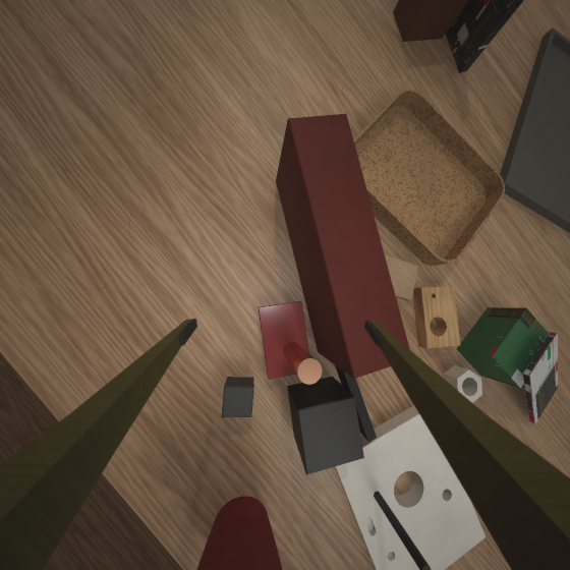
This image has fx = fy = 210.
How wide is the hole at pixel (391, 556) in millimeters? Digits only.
8

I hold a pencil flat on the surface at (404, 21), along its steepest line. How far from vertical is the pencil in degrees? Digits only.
0

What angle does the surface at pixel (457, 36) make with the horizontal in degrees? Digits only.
80

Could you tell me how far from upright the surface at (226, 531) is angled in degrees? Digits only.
10

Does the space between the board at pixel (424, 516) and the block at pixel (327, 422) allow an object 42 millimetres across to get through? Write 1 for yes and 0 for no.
0

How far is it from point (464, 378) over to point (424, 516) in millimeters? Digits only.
147

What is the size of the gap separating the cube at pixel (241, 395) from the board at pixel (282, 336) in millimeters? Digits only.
13

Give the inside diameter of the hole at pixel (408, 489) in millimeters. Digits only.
35

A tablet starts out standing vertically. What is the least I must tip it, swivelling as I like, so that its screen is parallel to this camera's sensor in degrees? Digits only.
79

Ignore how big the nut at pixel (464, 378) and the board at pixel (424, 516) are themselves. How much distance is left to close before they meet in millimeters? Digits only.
31

